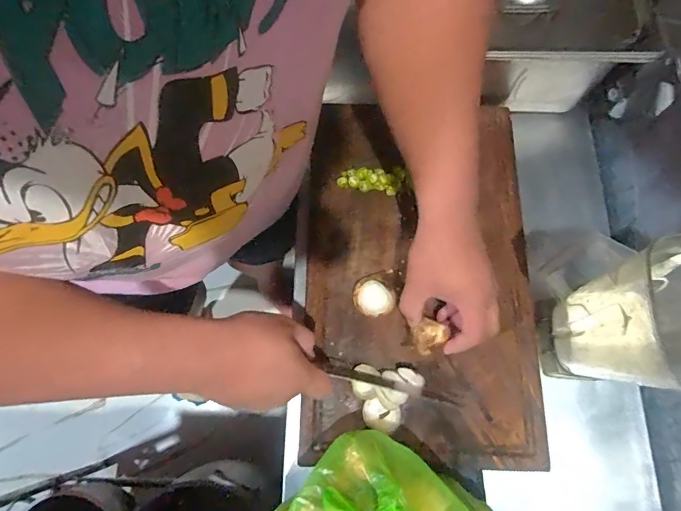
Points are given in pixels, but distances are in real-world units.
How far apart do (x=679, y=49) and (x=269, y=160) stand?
521mm

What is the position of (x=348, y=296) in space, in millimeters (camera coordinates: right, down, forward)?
(11, 55, 529)

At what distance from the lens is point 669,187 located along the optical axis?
49.5cm

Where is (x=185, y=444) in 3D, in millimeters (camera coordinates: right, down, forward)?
(-477, 583, 1210)

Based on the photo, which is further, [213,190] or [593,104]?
[593,104]

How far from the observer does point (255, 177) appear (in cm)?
32.7

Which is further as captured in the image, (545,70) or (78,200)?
(545,70)

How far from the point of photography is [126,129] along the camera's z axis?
0.731 ft

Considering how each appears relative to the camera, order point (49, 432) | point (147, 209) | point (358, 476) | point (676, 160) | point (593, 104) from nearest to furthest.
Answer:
point (147, 209) → point (358, 476) → point (676, 160) → point (593, 104) → point (49, 432)

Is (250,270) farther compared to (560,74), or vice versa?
(250,270)

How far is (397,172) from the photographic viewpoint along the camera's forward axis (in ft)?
1.86

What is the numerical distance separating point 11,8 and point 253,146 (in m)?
0.15

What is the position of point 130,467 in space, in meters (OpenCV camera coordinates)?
(-0.649, 0.655, 1.215)

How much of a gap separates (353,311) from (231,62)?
362 millimetres

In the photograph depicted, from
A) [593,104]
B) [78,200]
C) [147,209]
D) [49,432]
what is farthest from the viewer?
[49,432]

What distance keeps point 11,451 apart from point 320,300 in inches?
52.71

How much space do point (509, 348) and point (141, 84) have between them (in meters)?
0.49

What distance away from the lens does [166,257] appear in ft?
1.11

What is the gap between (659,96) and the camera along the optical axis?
19.94 inches

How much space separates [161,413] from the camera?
1.25 meters

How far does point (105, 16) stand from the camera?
6.75 inches

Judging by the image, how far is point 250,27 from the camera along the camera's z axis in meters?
0.21

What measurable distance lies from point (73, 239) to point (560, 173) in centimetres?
67.3
